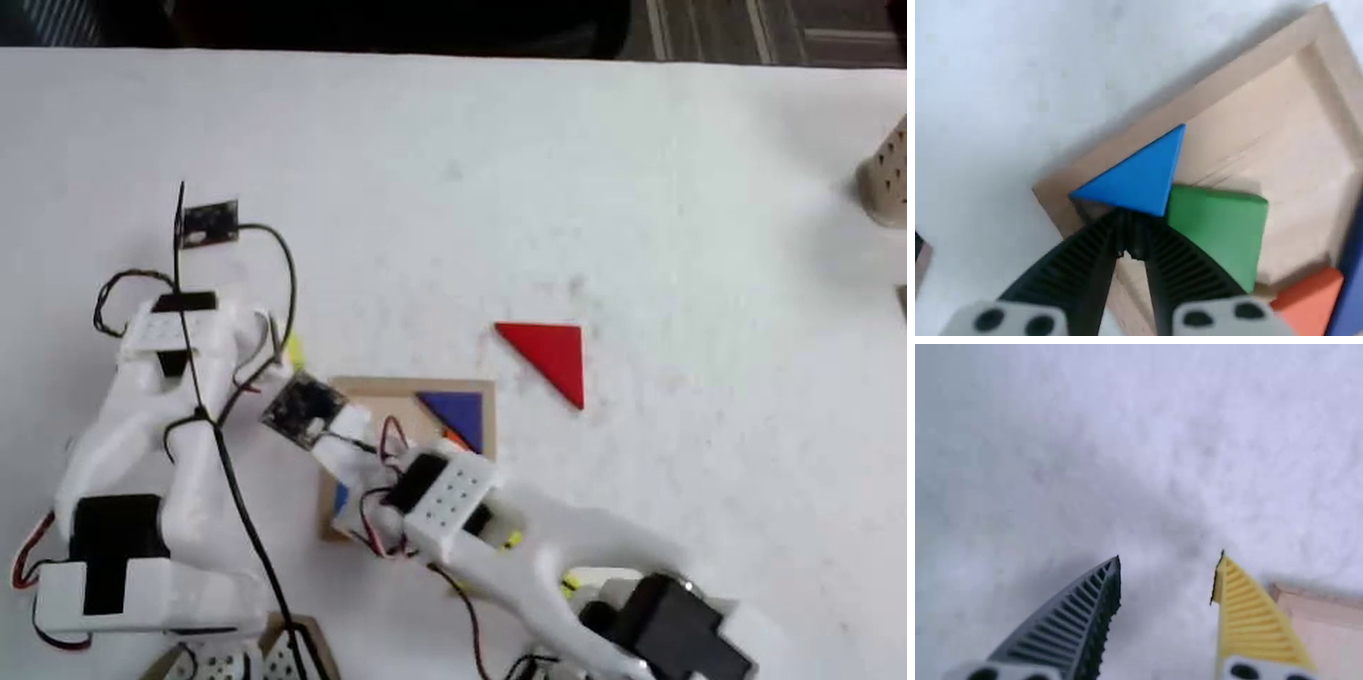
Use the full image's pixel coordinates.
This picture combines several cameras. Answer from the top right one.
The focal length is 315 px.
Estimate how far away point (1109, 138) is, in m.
0.113
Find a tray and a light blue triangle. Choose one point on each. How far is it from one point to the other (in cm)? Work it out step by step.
Tray: pixel (1223, 94), depth ≈ 11.2 cm
Light blue triangle: pixel (1132, 176), depth ≈ 11.5 cm
Offset in the image plane ≈ 4.4 cm
Depth offset = 11.5 - 11.2 = 0.3 cm
Total distance = sqrt(offset in the image plane^2 + depth offset^2) = sqrt(4.4^2 + 0.3^2) = 4.4 cm
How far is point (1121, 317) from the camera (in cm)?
12.9
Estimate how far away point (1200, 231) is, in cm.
12.1
